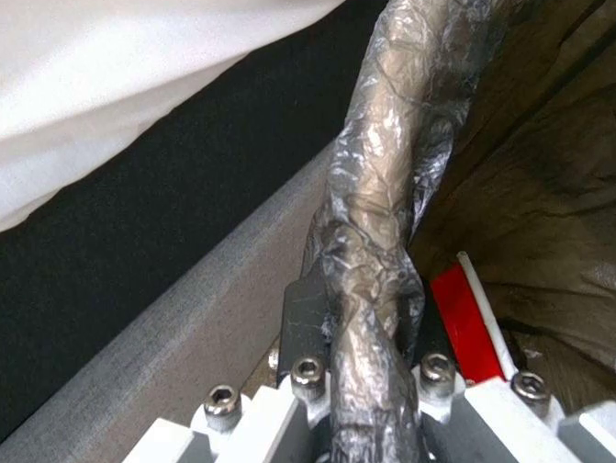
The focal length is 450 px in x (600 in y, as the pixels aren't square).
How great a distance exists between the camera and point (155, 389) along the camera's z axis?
1.222 feet

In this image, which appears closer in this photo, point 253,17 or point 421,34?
point 421,34

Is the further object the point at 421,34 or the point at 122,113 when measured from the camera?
the point at 122,113

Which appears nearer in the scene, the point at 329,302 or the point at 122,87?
the point at 329,302

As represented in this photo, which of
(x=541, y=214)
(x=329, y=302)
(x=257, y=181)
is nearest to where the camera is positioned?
(x=329, y=302)

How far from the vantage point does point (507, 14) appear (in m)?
0.14

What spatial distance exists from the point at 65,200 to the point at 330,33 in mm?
232

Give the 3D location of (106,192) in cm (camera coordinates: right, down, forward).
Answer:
(-13.2, -1.9, 29.5)

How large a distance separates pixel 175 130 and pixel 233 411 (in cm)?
24.8

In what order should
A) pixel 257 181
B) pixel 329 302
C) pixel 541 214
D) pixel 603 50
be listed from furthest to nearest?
pixel 257 181, pixel 541 214, pixel 603 50, pixel 329 302

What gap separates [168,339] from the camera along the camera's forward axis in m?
0.37

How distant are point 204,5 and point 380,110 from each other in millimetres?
191

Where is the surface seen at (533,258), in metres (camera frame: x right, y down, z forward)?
(0.127, 0.011, 0.249)

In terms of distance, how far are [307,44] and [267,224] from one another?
131 mm

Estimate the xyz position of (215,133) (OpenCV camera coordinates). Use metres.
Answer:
(-0.070, -0.056, 0.342)

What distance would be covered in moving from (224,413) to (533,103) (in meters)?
0.18

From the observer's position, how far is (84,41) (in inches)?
9.10

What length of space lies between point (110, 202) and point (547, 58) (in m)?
0.26

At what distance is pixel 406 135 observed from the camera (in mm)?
116

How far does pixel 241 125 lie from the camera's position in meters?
0.36

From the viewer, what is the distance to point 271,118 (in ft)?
1.25

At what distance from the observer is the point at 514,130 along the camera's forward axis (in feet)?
0.72

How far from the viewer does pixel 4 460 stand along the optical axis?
31.5 centimetres
